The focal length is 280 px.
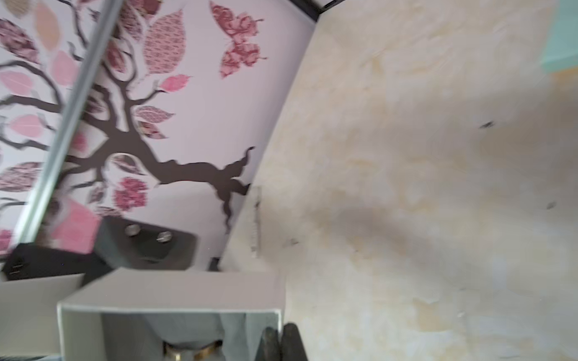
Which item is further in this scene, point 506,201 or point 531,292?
point 506,201

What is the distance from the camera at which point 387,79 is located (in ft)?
1.484

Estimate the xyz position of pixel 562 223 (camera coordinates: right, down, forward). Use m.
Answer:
(0.213, 0.032, 0.225)

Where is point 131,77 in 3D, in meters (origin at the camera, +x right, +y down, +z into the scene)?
(-0.372, -0.227, 0.657)

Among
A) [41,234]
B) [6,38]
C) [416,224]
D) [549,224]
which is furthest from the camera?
[41,234]

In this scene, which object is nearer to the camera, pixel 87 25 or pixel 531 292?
pixel 531 292

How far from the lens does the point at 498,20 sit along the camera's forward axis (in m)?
0.326

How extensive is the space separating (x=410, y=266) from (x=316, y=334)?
17.1cm

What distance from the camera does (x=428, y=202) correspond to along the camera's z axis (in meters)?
0.324

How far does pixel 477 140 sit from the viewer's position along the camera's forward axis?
0.302 metres

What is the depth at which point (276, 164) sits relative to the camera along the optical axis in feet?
2.274

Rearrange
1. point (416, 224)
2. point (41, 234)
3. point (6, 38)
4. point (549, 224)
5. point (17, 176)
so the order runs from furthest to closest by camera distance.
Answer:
point (41, 234)
point (17, 176)
point (6, 38)
point (416, 224)
point (549, 224)

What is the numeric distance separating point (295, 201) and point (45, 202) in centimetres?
55.6

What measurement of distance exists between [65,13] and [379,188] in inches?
27.86

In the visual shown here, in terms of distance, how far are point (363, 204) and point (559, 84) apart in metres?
0.229

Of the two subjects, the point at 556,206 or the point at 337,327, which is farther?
the point at 337,327

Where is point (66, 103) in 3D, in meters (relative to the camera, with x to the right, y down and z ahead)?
(-0.490, -0.158, 0.606)

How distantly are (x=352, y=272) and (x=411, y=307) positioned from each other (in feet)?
0.305

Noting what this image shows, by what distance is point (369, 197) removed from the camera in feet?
1.316

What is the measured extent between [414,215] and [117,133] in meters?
0.664

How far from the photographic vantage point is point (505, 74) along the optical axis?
30.0 cm

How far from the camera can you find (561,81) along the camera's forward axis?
0.257 m

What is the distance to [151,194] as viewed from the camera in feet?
2.364
